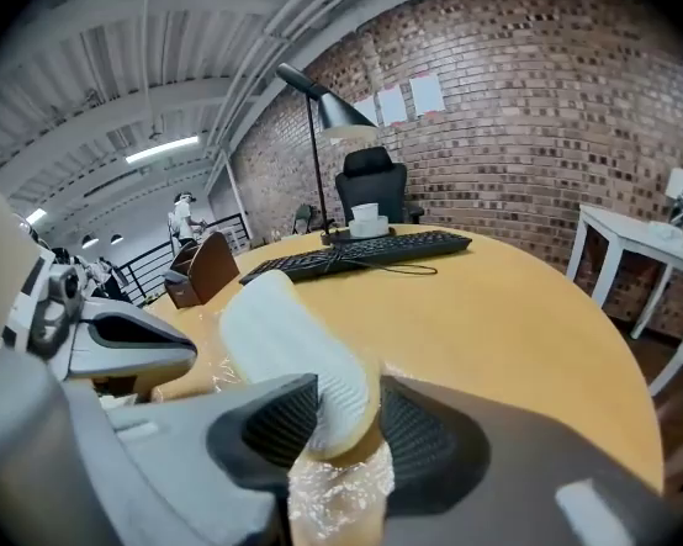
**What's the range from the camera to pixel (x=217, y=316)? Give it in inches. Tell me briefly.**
11.3 inches or so.

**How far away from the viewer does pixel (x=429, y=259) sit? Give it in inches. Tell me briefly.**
12.4 inches.

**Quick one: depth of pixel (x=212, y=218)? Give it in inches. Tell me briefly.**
Its depth is about 172.7 inches.

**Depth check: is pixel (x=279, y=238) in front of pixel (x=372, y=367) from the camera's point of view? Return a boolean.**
False

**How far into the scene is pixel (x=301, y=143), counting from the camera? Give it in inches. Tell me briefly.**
Maybe 80.8 inches.

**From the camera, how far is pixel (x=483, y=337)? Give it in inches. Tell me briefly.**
The depth is 5.7 inches.

